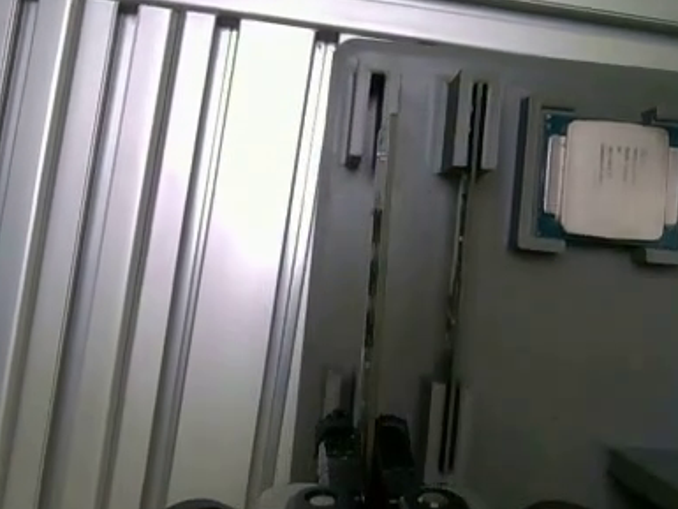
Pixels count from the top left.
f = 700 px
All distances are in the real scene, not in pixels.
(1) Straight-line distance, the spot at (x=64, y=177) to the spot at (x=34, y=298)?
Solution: Just about 4.8 cm.
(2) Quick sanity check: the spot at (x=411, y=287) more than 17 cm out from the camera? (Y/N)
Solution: Y.
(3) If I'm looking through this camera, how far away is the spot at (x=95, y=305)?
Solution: It's about 26.1 cm away.
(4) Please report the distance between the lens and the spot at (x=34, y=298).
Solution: Roughly 25.9 cm from the viewpoint.
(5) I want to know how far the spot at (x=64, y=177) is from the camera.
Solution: It's about 26.1 cm away.
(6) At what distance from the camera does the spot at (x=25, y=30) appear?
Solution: About 26.3 cm from the camera.
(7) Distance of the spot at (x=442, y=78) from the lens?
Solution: That's 26.3 cm.
